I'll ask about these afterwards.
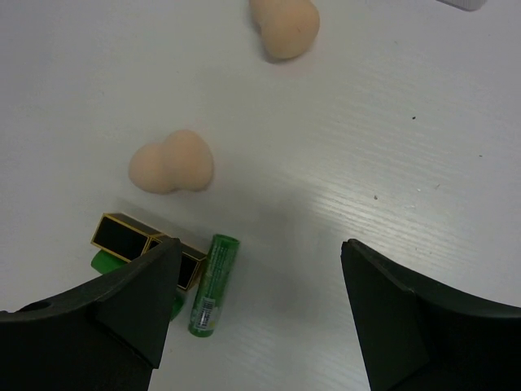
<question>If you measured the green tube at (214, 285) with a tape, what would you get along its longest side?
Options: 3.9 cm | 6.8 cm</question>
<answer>6.8 cm</answer>
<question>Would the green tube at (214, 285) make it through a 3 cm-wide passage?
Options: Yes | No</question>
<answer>Yes</answer>
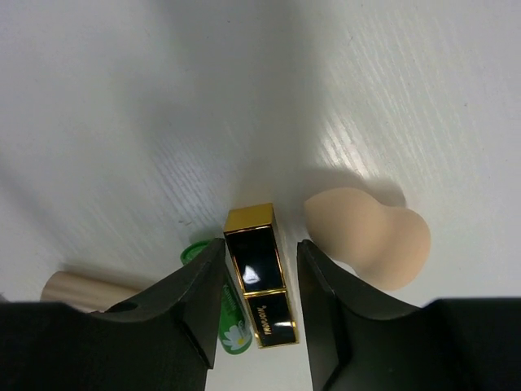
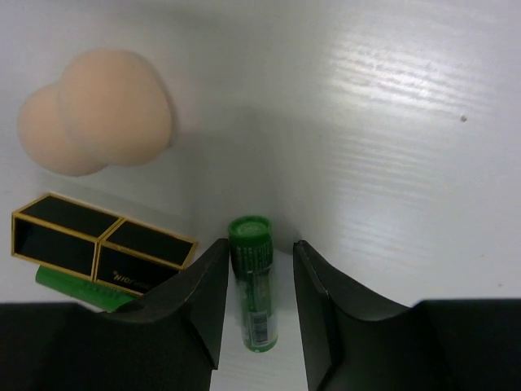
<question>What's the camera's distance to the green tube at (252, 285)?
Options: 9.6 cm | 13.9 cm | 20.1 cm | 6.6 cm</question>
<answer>13.9 cm</answer>
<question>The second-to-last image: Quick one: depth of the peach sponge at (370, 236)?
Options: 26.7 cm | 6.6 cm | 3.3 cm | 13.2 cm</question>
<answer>13.2 cm</answer>
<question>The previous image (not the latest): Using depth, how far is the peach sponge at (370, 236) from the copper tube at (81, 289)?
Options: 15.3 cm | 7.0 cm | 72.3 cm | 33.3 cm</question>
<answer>15.3 cm</answer>
